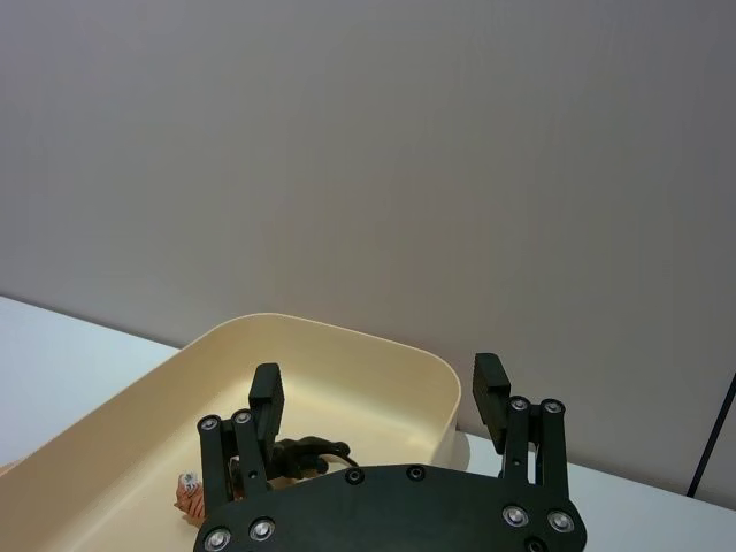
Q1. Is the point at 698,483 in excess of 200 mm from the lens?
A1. yes

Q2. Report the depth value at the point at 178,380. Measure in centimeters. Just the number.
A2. 40.1

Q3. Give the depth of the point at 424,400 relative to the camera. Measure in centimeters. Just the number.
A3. 39.1

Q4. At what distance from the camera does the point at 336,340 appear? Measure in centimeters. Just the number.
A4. 42.1

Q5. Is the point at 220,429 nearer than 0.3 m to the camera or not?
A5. yes

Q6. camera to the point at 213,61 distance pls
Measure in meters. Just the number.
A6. 0.345

